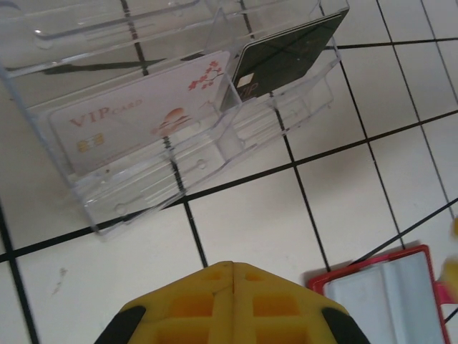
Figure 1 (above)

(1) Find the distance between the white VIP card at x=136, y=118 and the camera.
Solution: 135 mm
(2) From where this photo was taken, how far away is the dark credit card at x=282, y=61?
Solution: 181 mm
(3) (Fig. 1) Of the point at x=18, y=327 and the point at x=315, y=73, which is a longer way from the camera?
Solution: the point at x=315, y=73
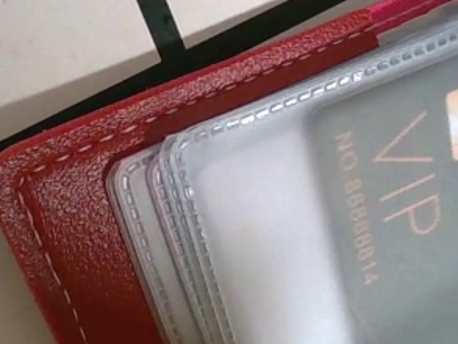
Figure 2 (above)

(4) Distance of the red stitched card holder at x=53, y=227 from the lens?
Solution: 75 mm
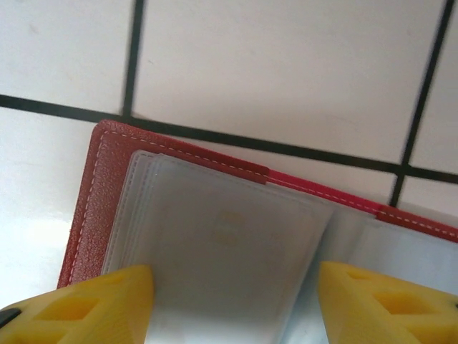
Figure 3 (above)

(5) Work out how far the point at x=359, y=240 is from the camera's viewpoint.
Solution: 100 mm
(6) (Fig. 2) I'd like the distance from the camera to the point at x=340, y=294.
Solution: 91 mm
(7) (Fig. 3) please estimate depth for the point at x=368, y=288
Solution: 71 mm
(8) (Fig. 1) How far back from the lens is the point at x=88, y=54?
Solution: 181 mm
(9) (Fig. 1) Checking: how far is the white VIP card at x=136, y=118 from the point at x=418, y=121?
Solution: 332 mm
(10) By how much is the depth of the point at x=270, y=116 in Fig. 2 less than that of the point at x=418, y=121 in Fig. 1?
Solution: 247 mm
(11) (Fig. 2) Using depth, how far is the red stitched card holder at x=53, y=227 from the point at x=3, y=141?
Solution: 12 mm
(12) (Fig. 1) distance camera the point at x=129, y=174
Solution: 179 mm
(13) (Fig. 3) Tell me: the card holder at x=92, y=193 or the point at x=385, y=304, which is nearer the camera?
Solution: the point at x=385, y=304
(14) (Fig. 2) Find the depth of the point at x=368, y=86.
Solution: 86 mm
